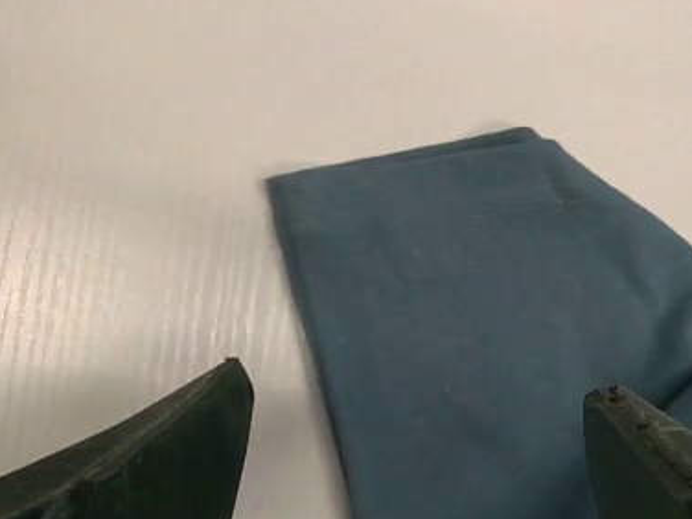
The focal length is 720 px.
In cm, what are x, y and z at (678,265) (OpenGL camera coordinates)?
(12.2, -0.2, -25.3)

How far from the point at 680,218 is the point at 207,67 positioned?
0.573ft

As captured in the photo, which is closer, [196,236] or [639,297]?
[196,236]

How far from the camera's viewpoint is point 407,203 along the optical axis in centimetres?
22.8

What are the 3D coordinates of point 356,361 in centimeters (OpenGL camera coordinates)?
(0.3, -3.1, -21.6)

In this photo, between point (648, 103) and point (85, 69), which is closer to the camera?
point (85, 69)

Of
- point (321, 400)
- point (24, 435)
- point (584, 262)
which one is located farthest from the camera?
point (584, 262)

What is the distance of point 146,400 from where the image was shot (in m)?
0.20

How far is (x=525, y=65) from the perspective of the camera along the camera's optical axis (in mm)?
249

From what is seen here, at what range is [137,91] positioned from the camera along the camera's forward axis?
21.3cm

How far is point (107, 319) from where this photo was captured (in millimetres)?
202

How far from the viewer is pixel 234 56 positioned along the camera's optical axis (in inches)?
8.73

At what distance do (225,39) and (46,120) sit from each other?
0.05m

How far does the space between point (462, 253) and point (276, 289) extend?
0.200 feet

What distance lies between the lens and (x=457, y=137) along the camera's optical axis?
0.24m

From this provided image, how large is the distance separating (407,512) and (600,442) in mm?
93

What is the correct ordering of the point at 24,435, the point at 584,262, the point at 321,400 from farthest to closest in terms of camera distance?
the point at 584,262, the point at 321,400, the point at 24,435

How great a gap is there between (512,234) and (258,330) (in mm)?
89

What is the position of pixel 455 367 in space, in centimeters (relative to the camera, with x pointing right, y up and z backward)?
(3.5, -3.4, -22.5)

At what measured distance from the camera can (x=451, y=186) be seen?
233mm

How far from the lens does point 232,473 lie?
154 mm

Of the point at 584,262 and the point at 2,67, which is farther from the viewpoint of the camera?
the point at 584,262

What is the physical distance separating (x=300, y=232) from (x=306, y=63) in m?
0.05
